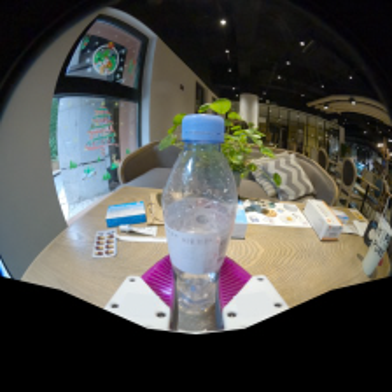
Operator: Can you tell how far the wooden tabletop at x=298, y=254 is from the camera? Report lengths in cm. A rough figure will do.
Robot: 26 centimetres
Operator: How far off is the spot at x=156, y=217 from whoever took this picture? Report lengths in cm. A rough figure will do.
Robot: 36 centimetres
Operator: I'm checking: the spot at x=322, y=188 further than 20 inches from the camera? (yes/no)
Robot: Yes
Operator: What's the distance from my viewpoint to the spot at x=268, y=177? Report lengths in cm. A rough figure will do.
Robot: 113 centimetres
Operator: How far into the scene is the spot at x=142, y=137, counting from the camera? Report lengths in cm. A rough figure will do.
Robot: 163 centimetres
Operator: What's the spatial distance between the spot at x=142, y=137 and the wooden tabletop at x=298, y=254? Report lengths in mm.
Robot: 1806 millimetres
